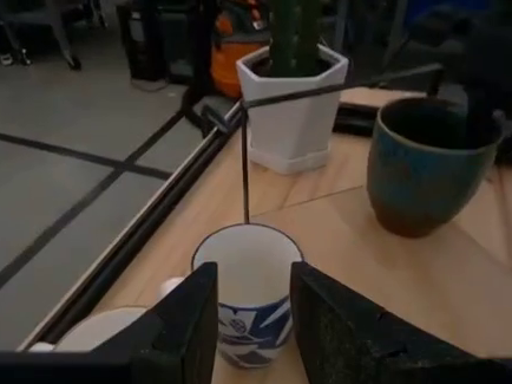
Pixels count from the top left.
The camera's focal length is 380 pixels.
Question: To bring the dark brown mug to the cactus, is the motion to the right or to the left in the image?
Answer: left

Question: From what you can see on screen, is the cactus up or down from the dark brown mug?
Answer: up

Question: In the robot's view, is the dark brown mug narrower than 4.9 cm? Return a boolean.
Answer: false

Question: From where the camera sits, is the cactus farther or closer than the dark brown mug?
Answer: farther

